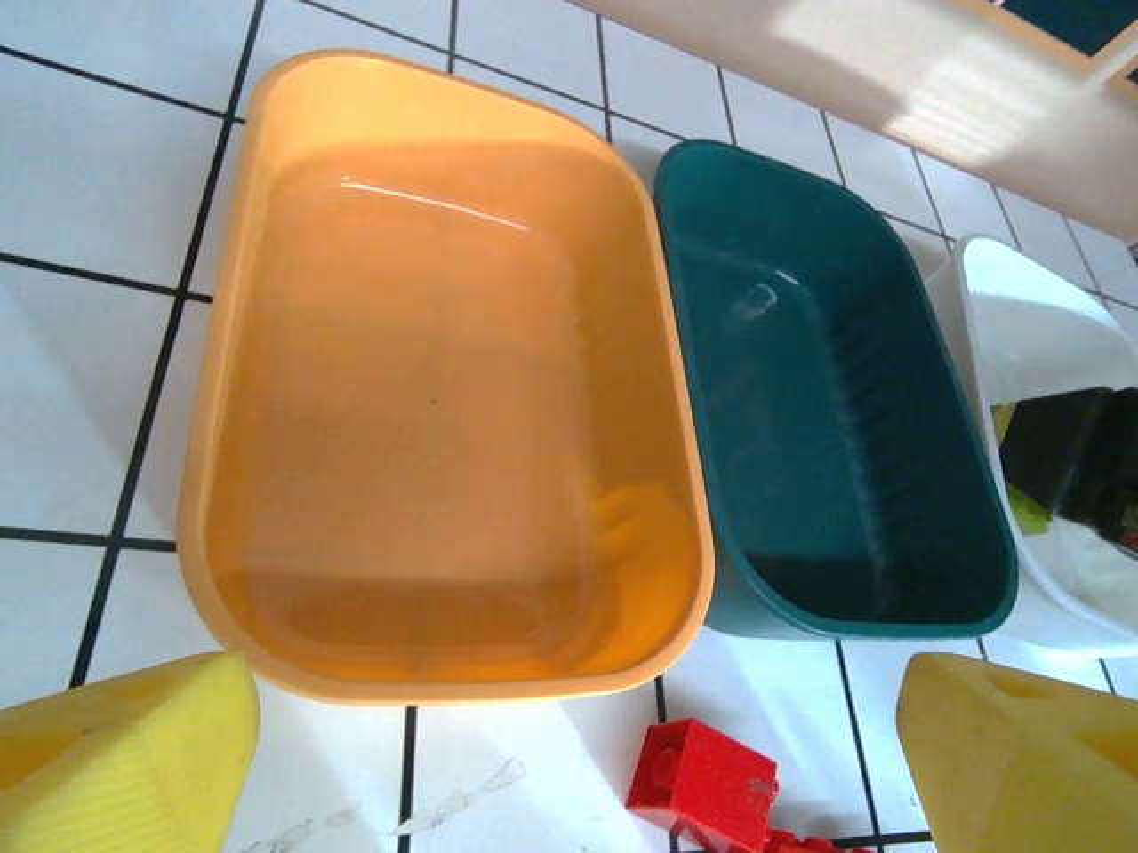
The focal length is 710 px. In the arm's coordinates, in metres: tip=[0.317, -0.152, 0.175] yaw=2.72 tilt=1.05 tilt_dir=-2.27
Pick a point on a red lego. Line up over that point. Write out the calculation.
Red lego: pixel (701, 786)
Where the gripper would land: (347, 771)
Offset right in the picture ≈ 0.112 m
Offset up in the picture ≈ -0.003 m
Picture right, in the arm's axes = (cos(yaw), sin(yaw)) = (cos(2.72), sin(2.72)) = (-0.912, 0.409)
Picture up, in the arm's axes = (-sin(yaw), cos(yaw)) = (-0.409, -0.912)
Move = offset right × picture right + offset up × picture up = 0.112 × (-0.912, 0.409) + (-0.003) × (-0.409, -0.912) = (-0.101, 0.049) m
Goal = tip + move = (0.317, -0.152) + (-0.101, 0.049) = (0.216, -0.103) m
Length of the move = √((-0.101)² + 0.049²) = 0.112 m
Already lined up (within 0.02 m)? 0.112 ≥ 0.02, so no
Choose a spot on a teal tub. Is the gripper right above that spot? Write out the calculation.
Teal tub: pixel (859, 523)
Where the gripper would land: (347, 771)
Offset right in the picture ≈ 0.237 m
Offset up in the picture ≈ 0.123 m
Picture right, in the arm's axes = (cos(yaw), sin(yaw)) = (cos(2.72), sin(2.72)) = (-0.912, 0.409)
Picture up, in the arm's axes = (-sin(yaw), cos(yaw)) = (-0.409, -0.912)
Move = offset right × picture right + offset up × picture up = 0.237 × (-0.912, 0.409) + 0.123 × (-0.409, -0.912) = (-0.266, -0.015) m
Goal = tip + move = (0.317, -0.152) + (-0.266, -0.015) = (0.051, -0.167) m
Length of the move = √((-0.266)² + (-0.015)²) = 0.266 m
Lined up (within 0.02 m)? 0.266 ≥ 0.02, so no
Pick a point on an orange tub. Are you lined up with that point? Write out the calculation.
Orange tub: pixel (445, 487)
Where the gripper would land: (347, 771)
Offset right in the picture ≈ 0.020 m
Offset up in the picture ≈ 0.101 m
Picture right, in the arm's axes = (cos(yaw), sin(yaw)) = (cos(2.72), sin(2.72)) = (-0.912, 0.409)
Picture up, in the arm's axes = (-sin(yaw), cos(yaw)) = (-0.409, -0.912)
Move = offset right × picture right + offset up × picture up = 0.020 × (-0.912, 0.409) + 0.101 × (-0.409, -0.912) = (-0.060, -0.084) m
Goal = tip + move = (0.317, -0.152) + (-0.060, -0.084) = (0.257, -0.236) m
Length of the move = √((-0.060)² + (-0.084)²) = 0.103 m
Lined up (within 0.02 m)? 0.103 ≥ 0.02, so no
